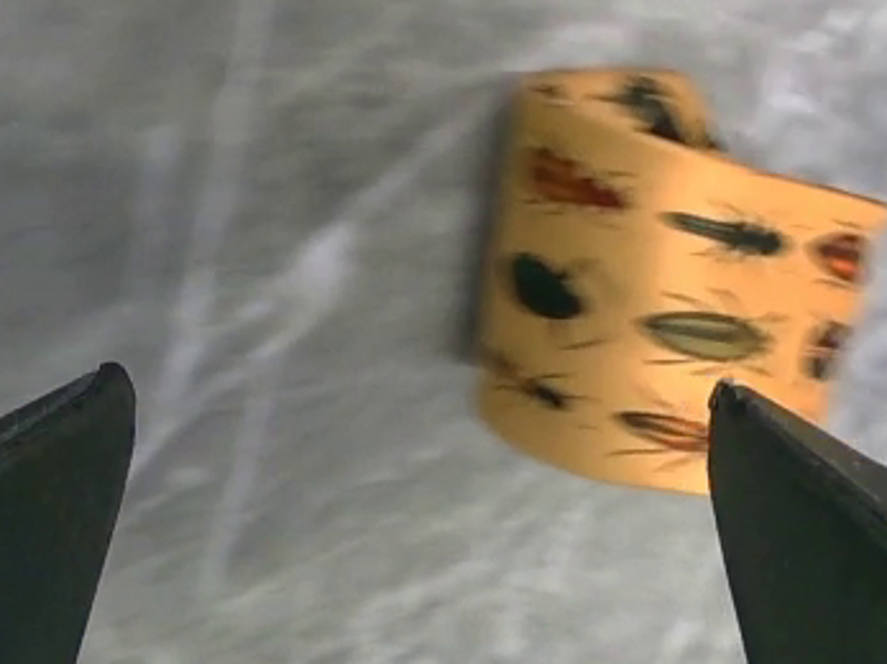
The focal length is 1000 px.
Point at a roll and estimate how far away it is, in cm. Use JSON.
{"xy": [660, 269], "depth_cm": 19.1}
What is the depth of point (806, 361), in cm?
21.0
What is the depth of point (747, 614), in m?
0.13
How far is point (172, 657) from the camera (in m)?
0.23
